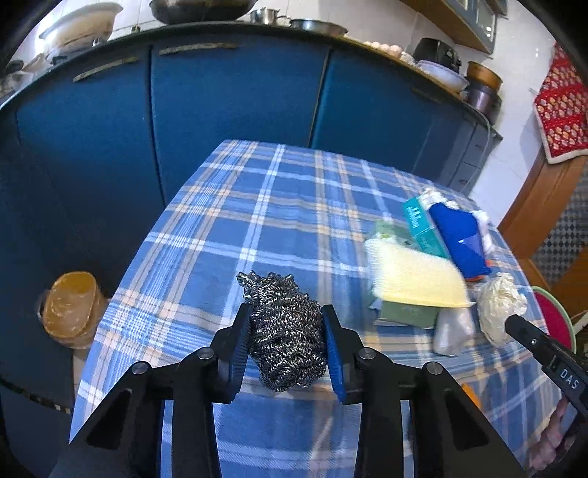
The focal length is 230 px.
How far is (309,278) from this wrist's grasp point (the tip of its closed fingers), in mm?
58

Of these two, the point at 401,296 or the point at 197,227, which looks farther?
the point at 197,227

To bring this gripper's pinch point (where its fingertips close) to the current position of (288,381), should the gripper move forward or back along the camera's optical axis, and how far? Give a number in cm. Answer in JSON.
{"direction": "back", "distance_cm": 4.2}

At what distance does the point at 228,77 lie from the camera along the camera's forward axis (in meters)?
0.348

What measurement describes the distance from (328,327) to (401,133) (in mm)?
741

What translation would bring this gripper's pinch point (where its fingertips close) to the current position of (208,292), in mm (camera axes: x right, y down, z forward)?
(-60, -4, 32)

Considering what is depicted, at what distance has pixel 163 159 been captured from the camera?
0.424m

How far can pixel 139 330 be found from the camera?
0.130 m

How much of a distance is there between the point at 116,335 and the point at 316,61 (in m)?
0.580

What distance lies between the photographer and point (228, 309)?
0.155m

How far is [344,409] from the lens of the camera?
114 mm

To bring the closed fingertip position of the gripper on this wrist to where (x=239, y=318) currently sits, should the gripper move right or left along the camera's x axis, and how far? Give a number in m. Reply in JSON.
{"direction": "left", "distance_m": 0.022}

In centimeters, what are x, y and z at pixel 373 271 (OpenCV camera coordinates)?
(5.6, 1.3, 14.2)

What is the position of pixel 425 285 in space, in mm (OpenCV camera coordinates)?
(93, 23, 133)

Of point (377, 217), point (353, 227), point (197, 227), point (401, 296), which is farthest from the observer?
point (377, 217)

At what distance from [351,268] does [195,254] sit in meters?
0.139

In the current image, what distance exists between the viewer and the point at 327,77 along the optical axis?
41.3cm

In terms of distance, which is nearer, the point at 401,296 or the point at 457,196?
the point at 401,296

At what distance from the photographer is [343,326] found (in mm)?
158

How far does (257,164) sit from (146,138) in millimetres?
285

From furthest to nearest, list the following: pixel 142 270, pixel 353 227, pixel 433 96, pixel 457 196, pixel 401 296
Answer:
pixel 433 96, pixel 457 196, pixel 353 227, pixel 142 270, pixel 401 296

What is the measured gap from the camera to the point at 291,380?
0.089 meters

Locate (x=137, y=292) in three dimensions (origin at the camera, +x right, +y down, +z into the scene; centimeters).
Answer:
(-12.1, 3.3, 15.0)

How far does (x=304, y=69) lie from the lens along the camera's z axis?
383mm

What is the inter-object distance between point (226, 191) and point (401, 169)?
0.723 metres

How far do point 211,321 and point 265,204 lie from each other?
0.473 ft

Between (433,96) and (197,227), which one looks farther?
(433,96)
